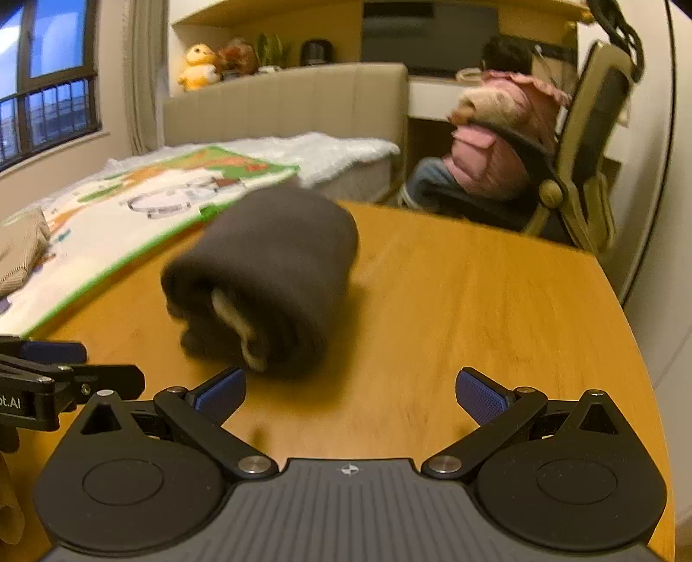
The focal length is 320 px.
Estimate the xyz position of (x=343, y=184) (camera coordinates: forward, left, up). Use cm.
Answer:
(80.4, 1.6, 26.9)

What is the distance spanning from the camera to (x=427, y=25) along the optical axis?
46.84 inches

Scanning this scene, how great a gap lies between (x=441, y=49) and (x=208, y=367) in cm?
172.4

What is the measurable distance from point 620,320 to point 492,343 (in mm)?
168

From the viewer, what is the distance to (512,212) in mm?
642

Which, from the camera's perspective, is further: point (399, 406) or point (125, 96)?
point (125, 96)

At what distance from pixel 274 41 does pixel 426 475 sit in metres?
2.064

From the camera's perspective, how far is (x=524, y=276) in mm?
293

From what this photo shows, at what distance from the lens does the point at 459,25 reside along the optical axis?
1136 mm

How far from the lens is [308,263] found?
0.174 meters

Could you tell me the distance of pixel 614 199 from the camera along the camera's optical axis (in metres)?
0.843

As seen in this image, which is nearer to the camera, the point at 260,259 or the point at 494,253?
the point at 260,259

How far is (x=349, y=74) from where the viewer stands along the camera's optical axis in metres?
1.079

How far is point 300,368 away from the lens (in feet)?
0.576

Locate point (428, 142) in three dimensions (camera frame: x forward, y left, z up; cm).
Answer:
(131.0, -35.6, 65.7)

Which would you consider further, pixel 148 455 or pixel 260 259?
pixel 260 259

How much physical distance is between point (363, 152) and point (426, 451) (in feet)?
2.996

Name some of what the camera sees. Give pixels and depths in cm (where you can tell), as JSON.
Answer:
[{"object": "olive-framed office chair", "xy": [588, 143]}, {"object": "beige upholstered headboard", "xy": [293, 100], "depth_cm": 119.9}, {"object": "pink padded jacket", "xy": [497, 151]}]
